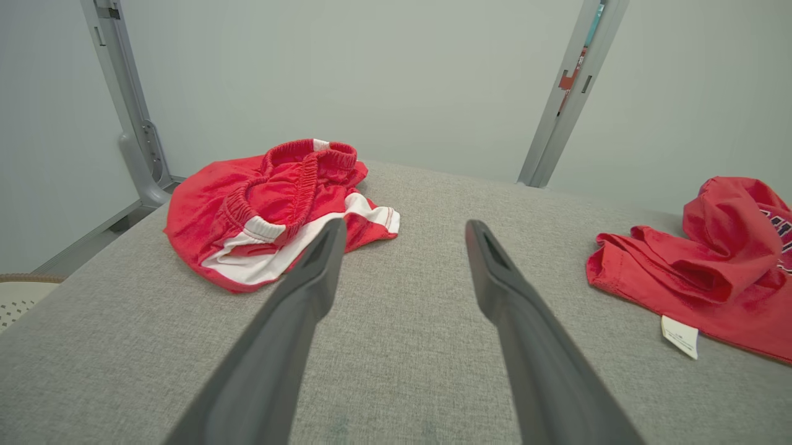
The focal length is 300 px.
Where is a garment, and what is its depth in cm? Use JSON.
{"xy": [224, 245], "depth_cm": 21.0}
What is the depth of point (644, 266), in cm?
27.1
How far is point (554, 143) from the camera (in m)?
0.678
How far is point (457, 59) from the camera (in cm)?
61.1
